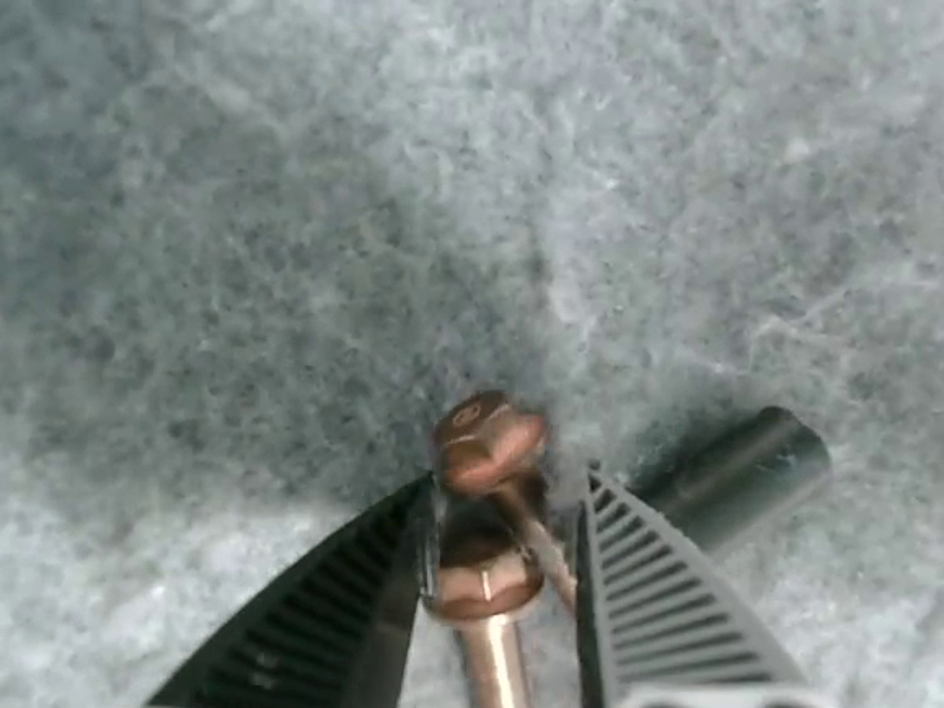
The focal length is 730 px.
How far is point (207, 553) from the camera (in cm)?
11.6
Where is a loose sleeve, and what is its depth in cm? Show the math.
Position in the image: (739, 473)
Edges: (710, 439), (760, 517)
Apparent size = sqrt((760 - 710)^2 + (517 - 439)^2) = 93 px
Real size ≈ 1.6 cm
Depth = focal length * real size / apparent size = 730 * 1.6 / 93 = 12.6 cm
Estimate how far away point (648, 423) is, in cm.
13.1
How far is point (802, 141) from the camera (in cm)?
13.1
